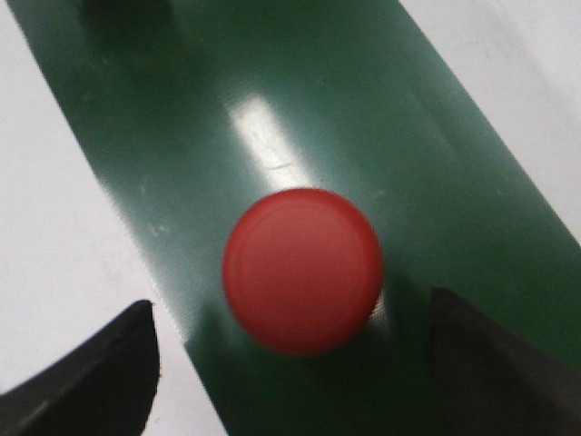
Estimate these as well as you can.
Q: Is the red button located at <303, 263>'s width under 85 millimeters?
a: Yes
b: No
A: a: Yes
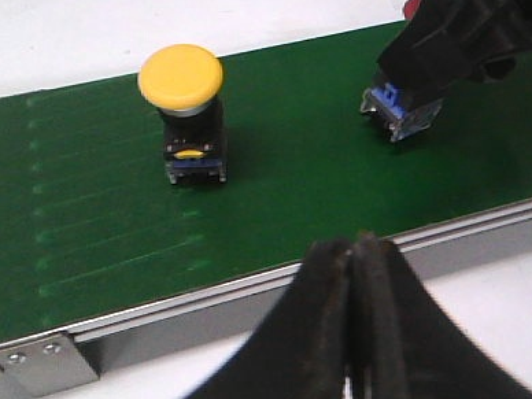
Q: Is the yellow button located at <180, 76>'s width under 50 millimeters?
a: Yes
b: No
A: a: Yes
